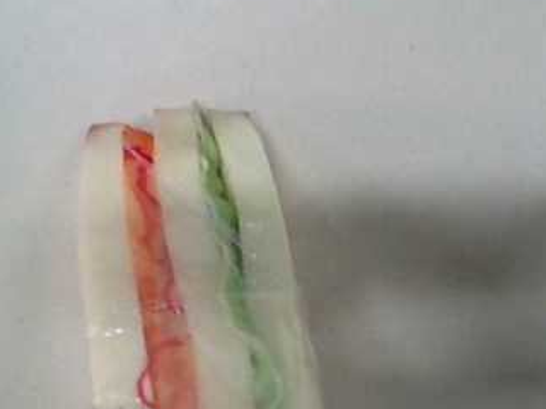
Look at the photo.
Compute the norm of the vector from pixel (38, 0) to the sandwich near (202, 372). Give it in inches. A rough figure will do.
Roughly 5 inches.
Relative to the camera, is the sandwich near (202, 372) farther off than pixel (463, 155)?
No.
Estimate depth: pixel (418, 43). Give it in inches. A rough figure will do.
Pixel (418, 43) sits about 7 inches away.
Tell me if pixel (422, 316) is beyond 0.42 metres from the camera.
No.
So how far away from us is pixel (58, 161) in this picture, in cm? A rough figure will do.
It's 19 centimetres away.
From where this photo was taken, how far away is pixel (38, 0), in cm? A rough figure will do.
That's 19 centimetres.
